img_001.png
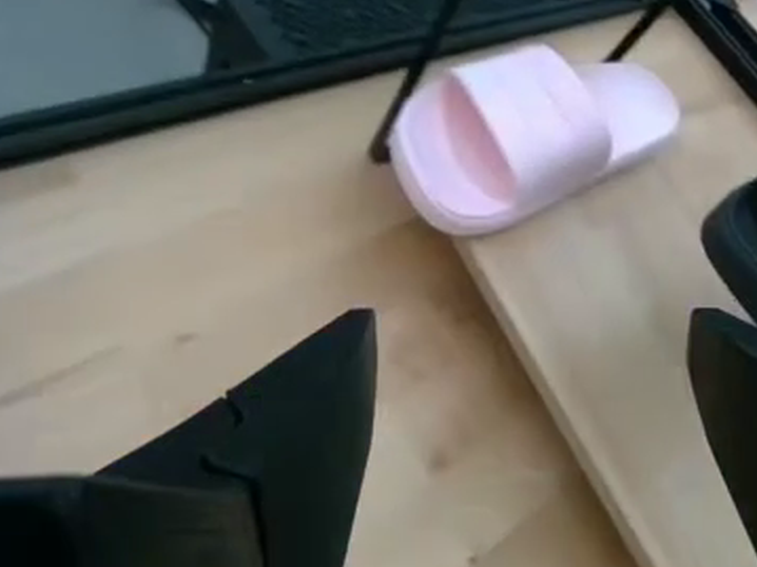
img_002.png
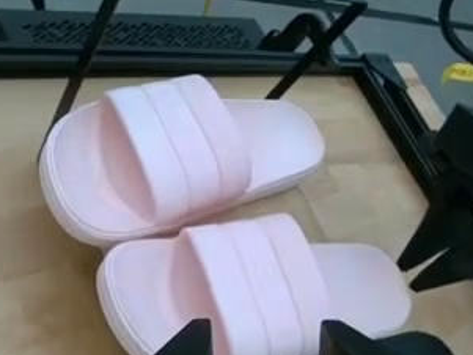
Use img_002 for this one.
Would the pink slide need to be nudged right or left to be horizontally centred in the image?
right

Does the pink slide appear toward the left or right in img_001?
right

